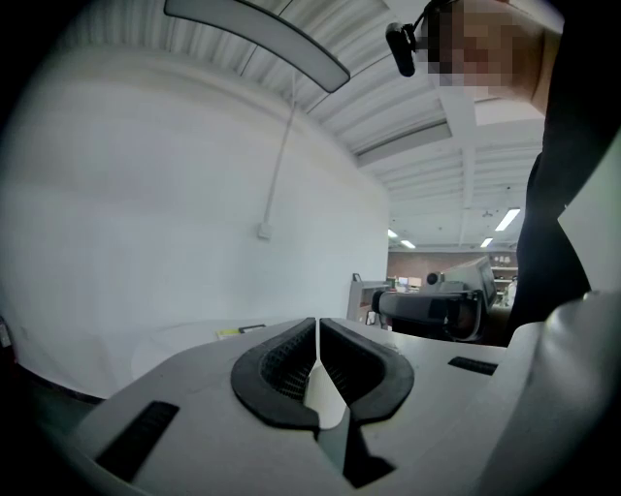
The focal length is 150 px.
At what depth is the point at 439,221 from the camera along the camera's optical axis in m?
3.031

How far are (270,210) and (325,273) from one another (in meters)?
0.710

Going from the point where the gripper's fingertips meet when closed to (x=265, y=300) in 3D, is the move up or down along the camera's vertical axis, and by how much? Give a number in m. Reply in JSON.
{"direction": "down", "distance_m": 0.301}

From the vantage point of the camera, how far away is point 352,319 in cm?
144.1

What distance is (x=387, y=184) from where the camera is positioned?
217.0 centimetres

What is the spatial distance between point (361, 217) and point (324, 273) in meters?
0.859

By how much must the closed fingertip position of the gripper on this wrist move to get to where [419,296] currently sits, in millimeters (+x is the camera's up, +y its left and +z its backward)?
(3, -101, -17)

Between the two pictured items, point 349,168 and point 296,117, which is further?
point 349,168

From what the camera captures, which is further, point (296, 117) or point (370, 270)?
point (370, 270)

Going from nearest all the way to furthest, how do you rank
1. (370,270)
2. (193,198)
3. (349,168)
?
(193,198) → (349,168) → (370,270)

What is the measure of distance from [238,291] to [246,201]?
1.816 ft

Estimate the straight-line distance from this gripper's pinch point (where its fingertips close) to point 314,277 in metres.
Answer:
1.109

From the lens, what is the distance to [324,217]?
1280mm

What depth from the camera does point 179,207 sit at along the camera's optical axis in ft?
1.988

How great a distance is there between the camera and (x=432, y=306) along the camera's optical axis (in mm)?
118

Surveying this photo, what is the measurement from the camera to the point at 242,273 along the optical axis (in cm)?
83.1

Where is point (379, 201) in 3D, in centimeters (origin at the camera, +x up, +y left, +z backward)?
(69.4, -100.3, -204.0)

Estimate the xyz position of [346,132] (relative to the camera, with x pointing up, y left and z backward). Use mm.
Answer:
(1267, -368, -1334)

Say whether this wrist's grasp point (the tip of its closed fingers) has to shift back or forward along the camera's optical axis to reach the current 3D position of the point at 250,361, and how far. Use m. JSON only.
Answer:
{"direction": "back", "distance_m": 0.058}

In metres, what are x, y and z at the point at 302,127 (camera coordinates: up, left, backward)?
(1.112, 0.100, -1.121)

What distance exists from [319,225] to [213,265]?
0.852 m

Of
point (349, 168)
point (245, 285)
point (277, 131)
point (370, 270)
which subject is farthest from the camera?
point (370, 270)

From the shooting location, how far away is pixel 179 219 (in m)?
0.607

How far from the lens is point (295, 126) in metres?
1.071

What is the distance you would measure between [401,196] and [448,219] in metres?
1.720

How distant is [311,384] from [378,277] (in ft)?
5.364

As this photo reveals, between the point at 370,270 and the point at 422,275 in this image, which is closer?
the point at 370,270
